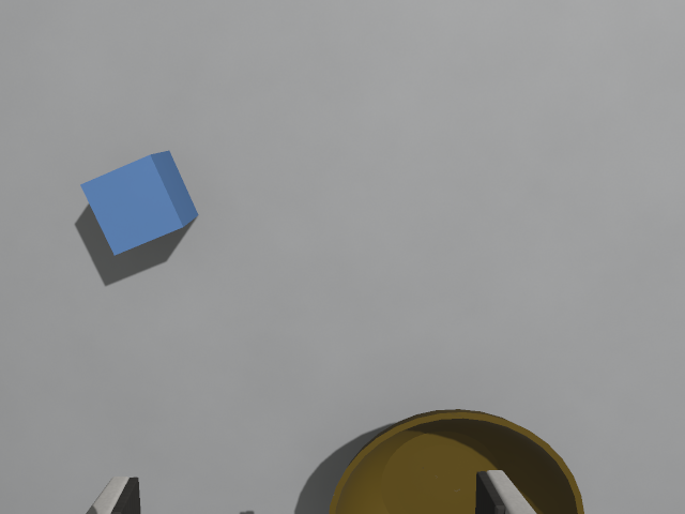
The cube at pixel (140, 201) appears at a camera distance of 27cm.
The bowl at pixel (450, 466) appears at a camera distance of 33cm.
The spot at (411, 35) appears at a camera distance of 29cm.
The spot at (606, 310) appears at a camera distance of 32cm.
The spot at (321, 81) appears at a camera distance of 29cm.
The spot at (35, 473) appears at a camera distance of 33cm.
